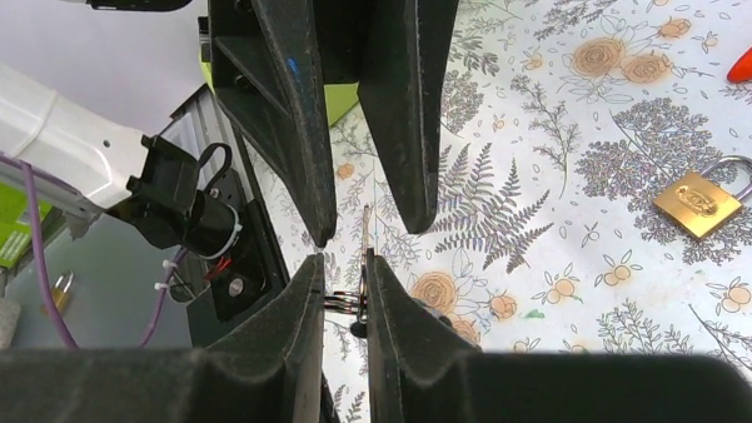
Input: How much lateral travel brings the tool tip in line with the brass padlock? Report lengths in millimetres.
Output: right by 213 millimetres
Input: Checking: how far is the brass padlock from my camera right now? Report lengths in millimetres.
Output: ~301 millimetres
